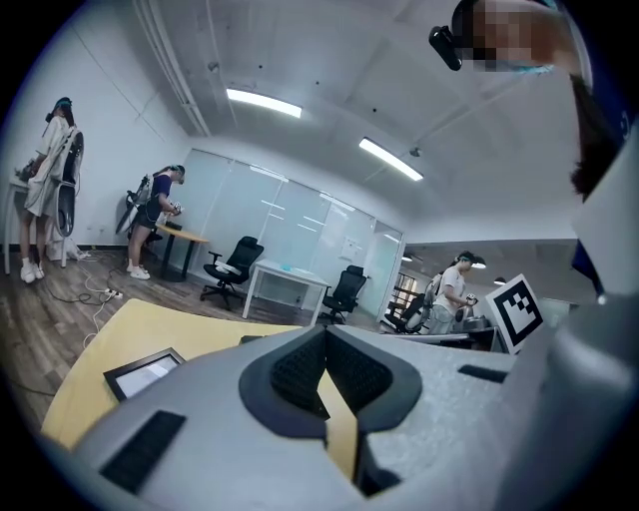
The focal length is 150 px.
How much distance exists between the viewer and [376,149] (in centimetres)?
192.8

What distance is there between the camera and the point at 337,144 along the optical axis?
2.769 m

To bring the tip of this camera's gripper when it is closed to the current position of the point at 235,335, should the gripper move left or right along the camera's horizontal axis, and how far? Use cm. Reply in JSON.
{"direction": "left", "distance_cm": 26.0}

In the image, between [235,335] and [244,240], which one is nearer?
[235,335]

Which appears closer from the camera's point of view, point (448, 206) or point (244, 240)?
point (244, 240)

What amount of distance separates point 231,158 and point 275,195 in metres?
1.248

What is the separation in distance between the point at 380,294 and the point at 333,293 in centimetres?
143.2

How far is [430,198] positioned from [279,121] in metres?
3.891

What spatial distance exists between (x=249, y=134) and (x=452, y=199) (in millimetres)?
4702

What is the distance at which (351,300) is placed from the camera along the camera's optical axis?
8.061ft

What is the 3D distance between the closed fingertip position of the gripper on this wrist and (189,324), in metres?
0.449

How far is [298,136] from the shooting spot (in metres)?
2.791

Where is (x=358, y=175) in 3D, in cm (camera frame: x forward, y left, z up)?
(324.1, -86.7, 182.3)

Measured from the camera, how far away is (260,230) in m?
2.694

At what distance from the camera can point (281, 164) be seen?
2.797 m

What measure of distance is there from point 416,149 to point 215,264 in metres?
3.278

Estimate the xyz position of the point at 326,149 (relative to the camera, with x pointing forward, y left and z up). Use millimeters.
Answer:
(3002, -117, 2343)

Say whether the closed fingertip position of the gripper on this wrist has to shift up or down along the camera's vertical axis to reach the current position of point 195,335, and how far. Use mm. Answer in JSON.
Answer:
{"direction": "down", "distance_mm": 159}

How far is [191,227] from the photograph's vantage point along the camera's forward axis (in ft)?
7.569

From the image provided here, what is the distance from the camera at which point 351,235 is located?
10.604 ft

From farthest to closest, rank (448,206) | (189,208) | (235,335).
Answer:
(448,206) → (189,208) → (235,335)

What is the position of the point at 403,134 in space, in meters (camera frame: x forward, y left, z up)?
(2.059, -1.451, 2.106)

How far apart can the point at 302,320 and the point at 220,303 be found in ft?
4.190

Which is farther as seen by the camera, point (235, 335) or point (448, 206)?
point (448, 206)

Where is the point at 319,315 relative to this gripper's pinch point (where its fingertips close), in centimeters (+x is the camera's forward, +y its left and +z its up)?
(262.1, 6.0, -114.3)

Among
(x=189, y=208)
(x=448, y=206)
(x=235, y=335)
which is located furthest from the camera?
(x=448, y=206)

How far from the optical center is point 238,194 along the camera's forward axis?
256.9 centimetres
